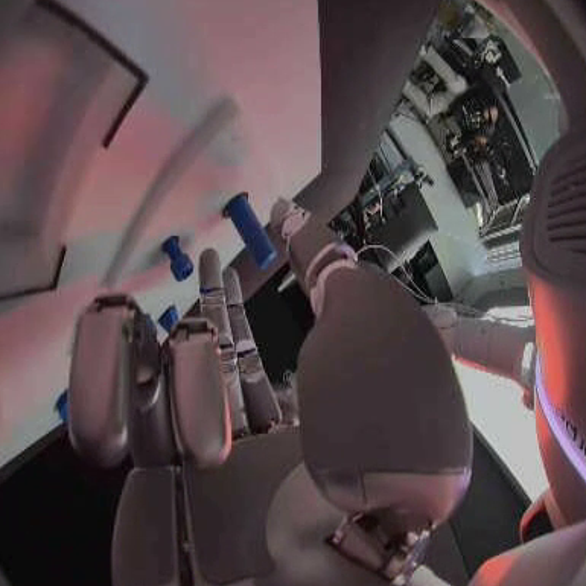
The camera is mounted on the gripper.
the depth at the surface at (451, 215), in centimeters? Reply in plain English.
The distance between the lens and the surface at (451, 215) is 251.2 centimeters.
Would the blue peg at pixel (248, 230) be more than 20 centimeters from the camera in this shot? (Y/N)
N
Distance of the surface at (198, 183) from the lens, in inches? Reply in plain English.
The estimated depth of the surface at (198, 183) from the camera is 3.8 inches.
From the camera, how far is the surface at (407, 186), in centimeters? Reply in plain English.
Relative to the camera, the surface at (407, 186) sits at a depth of 132.2 centimeters.
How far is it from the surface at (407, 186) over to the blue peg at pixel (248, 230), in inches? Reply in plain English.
The 3D distance between the surface at (407, 186) and the blue peg at pixel (248, 230) comes to 63.1 inches.
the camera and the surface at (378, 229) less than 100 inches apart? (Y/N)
Y
